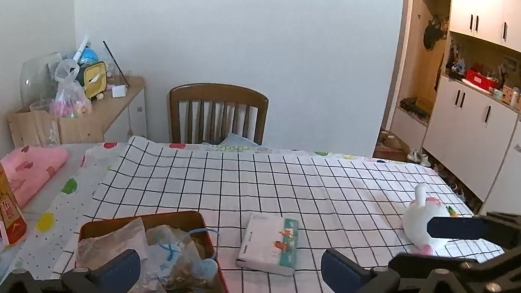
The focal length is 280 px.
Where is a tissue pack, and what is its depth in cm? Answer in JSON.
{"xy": [269, 246], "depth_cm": 41.7}
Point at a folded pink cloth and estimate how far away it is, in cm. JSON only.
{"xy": [27, 174], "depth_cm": 54.2}
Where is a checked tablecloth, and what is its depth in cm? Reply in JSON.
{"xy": [271, 182], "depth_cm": 60.9}
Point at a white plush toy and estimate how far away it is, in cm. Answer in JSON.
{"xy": [422, 219], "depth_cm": 42.4}
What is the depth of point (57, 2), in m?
0.830
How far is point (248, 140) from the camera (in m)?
1.261
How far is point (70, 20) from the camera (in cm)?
98.5
